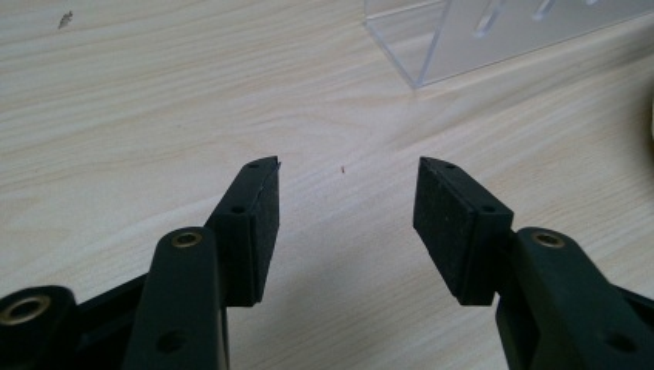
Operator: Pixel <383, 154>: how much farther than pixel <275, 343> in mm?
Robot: 45 millimeters.
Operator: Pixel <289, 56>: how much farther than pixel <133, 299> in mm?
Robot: 133 millimeters.
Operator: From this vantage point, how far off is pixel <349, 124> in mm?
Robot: 178 millimeters.
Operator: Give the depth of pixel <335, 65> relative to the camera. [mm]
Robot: 199 millimeters.
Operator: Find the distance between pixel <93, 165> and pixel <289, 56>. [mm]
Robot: 119 millimeters.
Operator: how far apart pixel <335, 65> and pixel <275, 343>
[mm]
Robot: 152 millimeters.
